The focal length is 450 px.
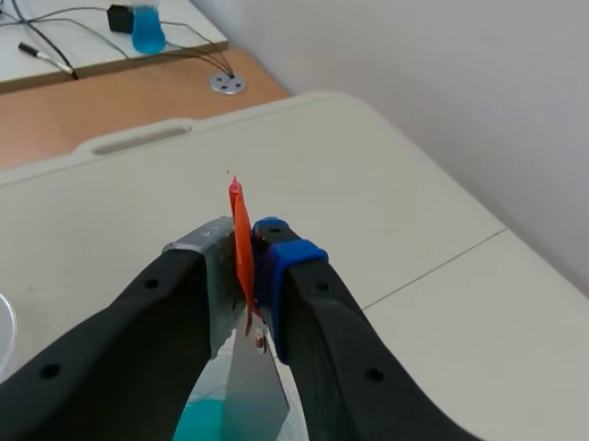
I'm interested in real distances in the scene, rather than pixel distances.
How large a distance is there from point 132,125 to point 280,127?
1.300 feet

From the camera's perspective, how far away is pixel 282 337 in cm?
10.5

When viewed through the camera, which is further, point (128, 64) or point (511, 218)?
point (128, 64)

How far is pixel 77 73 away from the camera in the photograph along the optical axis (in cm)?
84.5

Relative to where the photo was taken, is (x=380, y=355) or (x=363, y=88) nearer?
(x=380, y=355)

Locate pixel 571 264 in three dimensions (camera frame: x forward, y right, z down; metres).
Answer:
(0.556, 0.350, 0.056)

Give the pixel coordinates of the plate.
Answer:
(252,393)

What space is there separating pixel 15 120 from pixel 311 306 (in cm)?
83.1

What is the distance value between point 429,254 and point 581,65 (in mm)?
272

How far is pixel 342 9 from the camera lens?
28.20 inches

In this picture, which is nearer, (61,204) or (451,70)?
(61,204)

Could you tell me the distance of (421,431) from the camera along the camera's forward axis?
5.6 cm

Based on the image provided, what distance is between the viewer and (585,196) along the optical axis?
20.15 inches

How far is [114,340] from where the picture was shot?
0.07 m

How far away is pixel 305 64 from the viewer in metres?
0.84

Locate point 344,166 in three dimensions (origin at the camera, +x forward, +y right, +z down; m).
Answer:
(0.470, 0.052, -0.057)

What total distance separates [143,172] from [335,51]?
0.47 m

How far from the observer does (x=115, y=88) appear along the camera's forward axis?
2.756ft
